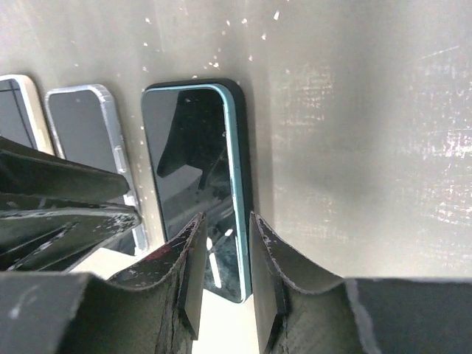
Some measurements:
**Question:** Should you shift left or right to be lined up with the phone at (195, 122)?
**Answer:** left

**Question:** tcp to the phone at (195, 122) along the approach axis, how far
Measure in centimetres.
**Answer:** ~5.6 cm

